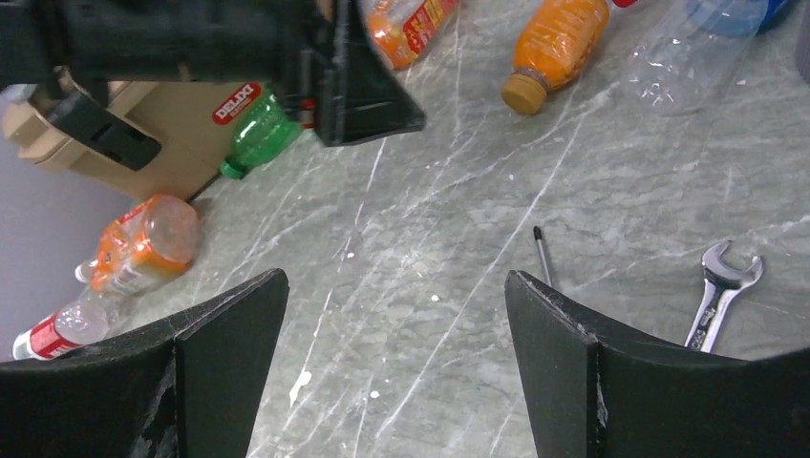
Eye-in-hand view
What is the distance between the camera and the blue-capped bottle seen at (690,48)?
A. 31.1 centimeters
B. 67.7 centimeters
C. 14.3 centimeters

A

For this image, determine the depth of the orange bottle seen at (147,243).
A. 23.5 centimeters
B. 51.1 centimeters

B

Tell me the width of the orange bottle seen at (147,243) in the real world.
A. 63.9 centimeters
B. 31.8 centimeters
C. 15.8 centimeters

C

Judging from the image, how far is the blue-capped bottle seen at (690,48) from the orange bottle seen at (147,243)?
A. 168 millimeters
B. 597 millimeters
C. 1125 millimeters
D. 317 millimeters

B

